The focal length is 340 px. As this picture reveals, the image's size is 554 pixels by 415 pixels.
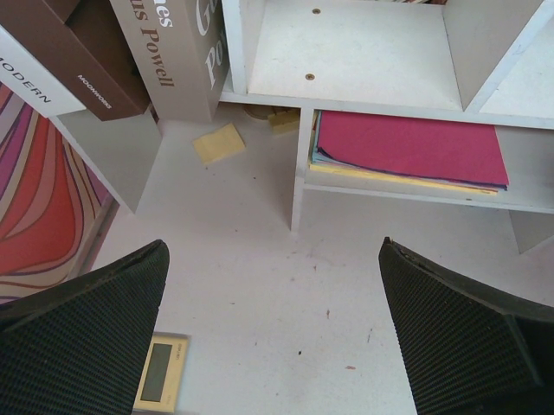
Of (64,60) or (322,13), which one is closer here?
(64,60)

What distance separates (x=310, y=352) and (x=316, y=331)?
1.01 inches

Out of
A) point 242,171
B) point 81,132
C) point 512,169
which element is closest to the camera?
point 81,132

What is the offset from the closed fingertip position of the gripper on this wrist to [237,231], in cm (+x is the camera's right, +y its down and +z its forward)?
(-5.5, 1.7, 33.9)

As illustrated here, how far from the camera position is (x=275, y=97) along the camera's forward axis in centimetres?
28.0

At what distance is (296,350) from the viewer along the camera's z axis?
40.9 cm

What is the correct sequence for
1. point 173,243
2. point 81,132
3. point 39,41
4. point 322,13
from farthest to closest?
point 173,243 > point 81,132 > point 322,13 > point 39,41

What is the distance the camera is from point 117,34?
0.229 m

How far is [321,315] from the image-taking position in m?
0.429

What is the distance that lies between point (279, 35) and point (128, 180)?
0.949 ft

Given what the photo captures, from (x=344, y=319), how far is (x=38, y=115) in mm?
454

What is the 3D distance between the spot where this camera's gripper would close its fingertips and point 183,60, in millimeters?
149

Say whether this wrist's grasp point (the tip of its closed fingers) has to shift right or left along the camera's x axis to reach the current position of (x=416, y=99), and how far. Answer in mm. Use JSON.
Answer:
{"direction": "right", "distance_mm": 115}

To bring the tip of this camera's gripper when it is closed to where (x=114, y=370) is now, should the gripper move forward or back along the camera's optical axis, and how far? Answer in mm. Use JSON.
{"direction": "back", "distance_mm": 51}

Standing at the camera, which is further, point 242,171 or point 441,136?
point 242,171

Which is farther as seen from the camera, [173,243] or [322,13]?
[173,243]

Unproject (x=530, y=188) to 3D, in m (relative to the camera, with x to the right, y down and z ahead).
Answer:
(0.281, -0.020, 0.374)

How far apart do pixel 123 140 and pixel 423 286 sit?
43.9cm

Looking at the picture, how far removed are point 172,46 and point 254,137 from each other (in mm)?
362

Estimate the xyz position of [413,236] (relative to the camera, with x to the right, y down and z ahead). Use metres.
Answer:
(0.194, 0.042, 0.483)

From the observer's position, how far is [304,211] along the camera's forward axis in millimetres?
504

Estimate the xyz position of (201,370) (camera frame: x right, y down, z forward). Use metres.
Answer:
(-0.090, 0.193, 0.398)

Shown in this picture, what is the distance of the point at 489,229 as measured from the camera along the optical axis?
0.487 meters

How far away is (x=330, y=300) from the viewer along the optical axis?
0.439m

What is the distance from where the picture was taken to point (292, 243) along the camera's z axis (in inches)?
18.84

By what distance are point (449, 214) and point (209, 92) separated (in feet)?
1.325

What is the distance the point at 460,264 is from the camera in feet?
1.515
